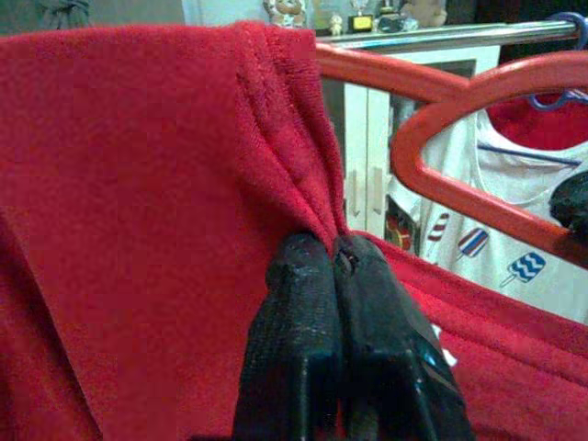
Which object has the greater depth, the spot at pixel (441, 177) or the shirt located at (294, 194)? That's the spot at pixel (441, 177).
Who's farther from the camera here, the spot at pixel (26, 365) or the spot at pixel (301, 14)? The spot at pixel (301, 14).
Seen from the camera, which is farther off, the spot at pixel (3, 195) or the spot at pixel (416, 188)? The spot at pixel (416, 188), by depth.
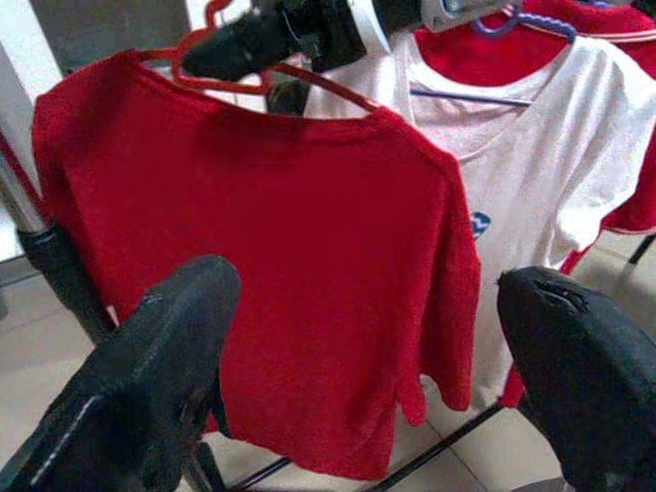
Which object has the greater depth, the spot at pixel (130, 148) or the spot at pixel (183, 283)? That's the spot at pixel (130, 148).
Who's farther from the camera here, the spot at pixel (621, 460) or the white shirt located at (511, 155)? The white shirt located at (511, 155).
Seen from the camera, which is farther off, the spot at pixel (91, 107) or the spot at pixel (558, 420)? The spot at pixel (91, 107), by depth.
